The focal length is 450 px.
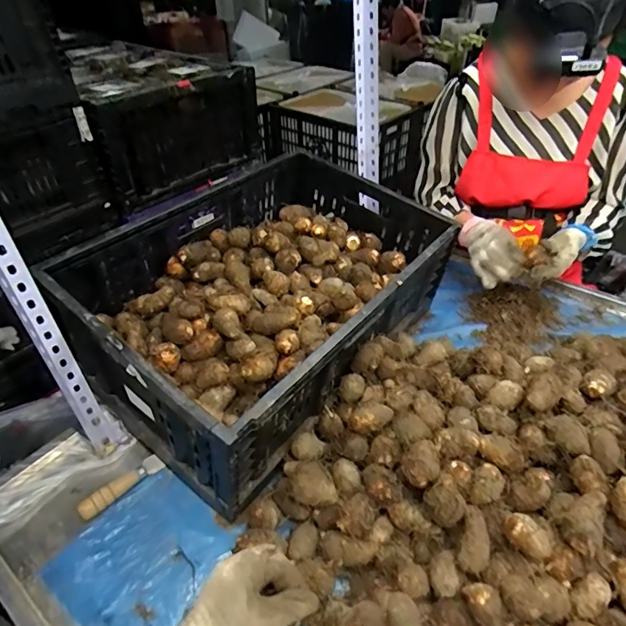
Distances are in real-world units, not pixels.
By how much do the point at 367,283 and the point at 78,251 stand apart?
1.559 ft

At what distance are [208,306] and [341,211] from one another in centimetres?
42.4

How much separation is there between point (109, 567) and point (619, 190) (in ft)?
3.83

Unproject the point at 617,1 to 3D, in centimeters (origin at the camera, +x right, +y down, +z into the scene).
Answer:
(44.9, -45.9, 65.9)

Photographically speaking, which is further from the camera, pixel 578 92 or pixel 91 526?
pixel 578 92

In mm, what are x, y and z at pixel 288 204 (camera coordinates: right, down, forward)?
(-57, -249, 1024)

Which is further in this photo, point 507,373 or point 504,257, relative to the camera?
point 504,257

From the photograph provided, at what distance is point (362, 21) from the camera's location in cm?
81.9

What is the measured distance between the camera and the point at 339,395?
730 millimetres

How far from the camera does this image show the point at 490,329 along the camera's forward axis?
3.050 feet

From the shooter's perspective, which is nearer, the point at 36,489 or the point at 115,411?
the point at 36,489

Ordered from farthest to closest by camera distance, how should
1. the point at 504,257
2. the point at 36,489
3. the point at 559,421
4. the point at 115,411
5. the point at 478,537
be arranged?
the point at 504,257 > the point at 115,411 > the point at 36,489 > the point at 559,421 > the point at 478,537

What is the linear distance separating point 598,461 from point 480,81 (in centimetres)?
72.0

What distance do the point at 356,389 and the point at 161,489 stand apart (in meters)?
0.33

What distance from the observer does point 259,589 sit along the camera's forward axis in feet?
1.33

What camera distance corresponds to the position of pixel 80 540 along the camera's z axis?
0.60 m

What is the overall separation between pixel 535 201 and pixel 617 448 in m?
0.57

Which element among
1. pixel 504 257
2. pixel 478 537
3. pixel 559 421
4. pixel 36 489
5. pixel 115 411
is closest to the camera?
pixel 478 537

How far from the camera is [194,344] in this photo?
0.67m

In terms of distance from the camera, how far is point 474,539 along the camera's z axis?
20.89 inches

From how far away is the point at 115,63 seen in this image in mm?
1119

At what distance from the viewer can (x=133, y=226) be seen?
72.9cm

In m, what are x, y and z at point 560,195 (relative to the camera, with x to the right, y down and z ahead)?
(0.523, -0.249, 0.944)
